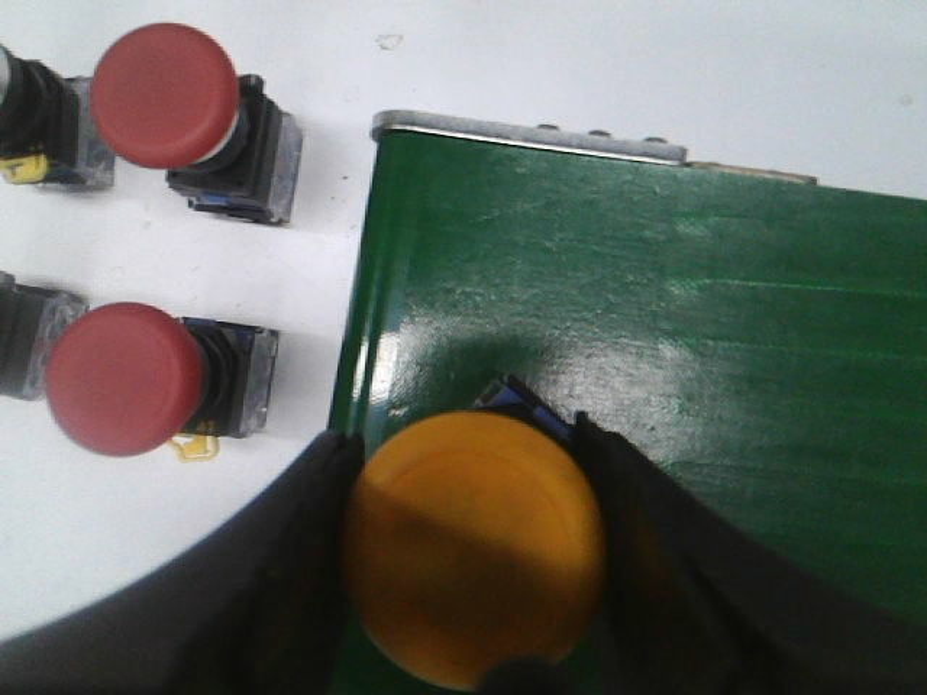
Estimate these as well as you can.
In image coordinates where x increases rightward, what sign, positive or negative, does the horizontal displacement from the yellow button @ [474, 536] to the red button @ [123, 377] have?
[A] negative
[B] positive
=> A
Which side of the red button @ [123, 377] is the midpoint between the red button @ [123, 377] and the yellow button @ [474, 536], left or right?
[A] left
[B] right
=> B
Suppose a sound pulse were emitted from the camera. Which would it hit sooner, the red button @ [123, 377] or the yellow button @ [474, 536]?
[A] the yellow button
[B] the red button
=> A
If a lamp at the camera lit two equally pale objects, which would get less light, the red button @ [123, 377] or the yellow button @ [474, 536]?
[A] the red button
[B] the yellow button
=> A
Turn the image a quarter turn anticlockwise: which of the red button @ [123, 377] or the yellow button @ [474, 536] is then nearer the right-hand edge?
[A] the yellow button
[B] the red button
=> A
